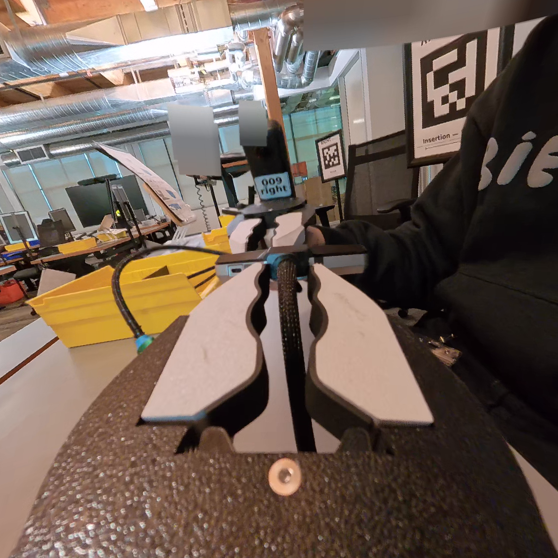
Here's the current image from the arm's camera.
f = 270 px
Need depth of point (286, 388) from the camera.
0.28m
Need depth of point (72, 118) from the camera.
5.11m
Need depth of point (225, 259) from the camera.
0.18m
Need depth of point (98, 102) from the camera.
4.92m
